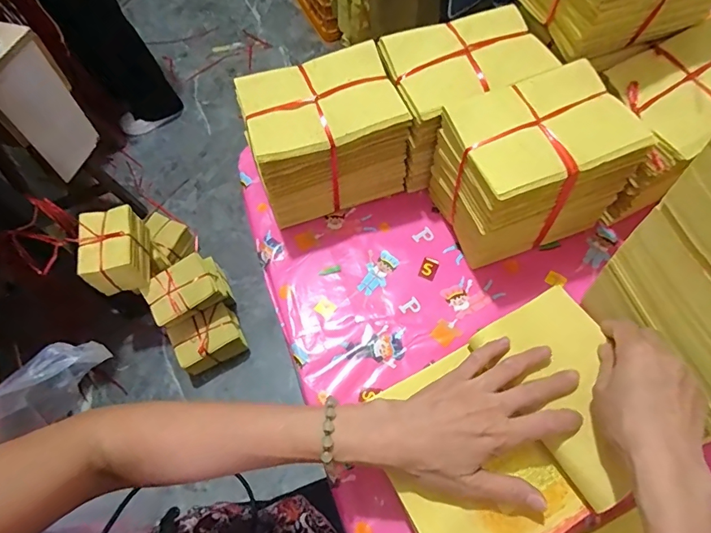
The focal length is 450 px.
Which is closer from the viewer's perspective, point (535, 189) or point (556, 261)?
point (535, 189)

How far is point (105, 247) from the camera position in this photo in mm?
1008

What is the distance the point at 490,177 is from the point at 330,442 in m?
0.258

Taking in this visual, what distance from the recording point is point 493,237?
447mm

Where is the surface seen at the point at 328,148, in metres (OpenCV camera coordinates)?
(-0.027, -0.118, 0.444)

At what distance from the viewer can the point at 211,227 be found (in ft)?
4.655

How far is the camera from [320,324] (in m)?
0.487

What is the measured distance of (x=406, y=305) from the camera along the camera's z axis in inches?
19.47

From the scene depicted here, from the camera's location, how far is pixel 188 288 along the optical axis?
1.088m

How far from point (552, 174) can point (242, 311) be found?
1.074 meters

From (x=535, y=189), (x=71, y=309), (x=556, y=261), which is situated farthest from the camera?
(x=71, y=309)

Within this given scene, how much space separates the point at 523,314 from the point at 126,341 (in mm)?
1184

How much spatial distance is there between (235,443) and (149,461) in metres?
0.061

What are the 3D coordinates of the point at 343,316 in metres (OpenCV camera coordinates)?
(-0.013, 0.055, 0.492)

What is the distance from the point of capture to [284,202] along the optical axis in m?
0.493

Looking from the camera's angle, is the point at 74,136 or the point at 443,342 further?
the point at 74,136

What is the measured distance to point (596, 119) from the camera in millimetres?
412

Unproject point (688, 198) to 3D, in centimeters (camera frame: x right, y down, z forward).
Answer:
(24.8, -5.1, 33.2)

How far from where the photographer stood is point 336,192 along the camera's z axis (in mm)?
513

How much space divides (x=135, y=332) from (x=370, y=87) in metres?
1.109

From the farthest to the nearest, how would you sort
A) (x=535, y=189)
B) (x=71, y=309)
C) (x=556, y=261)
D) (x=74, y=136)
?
(x=71, y=309)
(x=74, y=136)
(x=556, y=261)
(x=535, y=189)

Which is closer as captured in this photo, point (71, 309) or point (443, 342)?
point (443, 342)

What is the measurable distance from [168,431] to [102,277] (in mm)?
817
